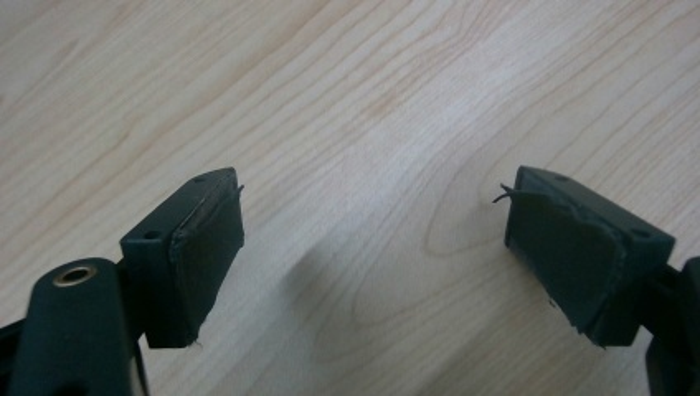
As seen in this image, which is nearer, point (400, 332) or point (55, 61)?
point (400, 332)

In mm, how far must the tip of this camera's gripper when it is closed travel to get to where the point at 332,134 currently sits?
37

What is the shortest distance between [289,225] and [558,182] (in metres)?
0.080

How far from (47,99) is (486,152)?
219 mm

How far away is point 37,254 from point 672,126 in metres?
0.230

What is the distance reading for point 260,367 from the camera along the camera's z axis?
106 mm

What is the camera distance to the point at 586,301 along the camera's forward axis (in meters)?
0.070

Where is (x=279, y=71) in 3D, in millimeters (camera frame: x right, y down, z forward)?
(-30, -54, 152)

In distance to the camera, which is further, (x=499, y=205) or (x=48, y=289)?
(x=499, y=205)

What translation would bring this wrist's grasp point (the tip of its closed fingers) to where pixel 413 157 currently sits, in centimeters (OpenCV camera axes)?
(1.1, -1.6, 0.9)

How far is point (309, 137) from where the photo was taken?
5.29 inches

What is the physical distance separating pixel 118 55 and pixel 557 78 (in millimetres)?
207

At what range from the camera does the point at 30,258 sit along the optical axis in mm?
145

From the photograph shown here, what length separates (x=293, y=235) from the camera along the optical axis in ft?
0.394

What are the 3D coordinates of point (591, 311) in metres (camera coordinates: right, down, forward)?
(0.047, 0.022, 0.069)

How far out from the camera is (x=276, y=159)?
13.4 cm

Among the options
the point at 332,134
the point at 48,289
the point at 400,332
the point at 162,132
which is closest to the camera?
the point at 48,289

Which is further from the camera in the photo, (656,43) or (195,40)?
(195,40)

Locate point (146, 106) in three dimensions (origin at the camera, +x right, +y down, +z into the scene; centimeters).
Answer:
(-9.5, -4.3, 16.5)

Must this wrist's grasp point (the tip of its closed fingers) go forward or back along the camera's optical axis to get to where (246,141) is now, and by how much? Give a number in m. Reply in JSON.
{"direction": "forward", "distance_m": 0.030}

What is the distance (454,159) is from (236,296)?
0.084 metres

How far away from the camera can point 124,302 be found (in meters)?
0.063

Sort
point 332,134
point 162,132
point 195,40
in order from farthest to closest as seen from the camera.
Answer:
point 195,40 > point 162,132 > point 332,134

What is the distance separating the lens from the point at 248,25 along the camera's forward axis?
0.170m

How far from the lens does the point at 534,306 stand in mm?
95

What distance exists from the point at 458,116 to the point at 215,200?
0.083m

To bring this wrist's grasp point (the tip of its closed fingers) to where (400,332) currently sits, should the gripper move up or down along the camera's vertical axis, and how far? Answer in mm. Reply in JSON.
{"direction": "down", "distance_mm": 36}
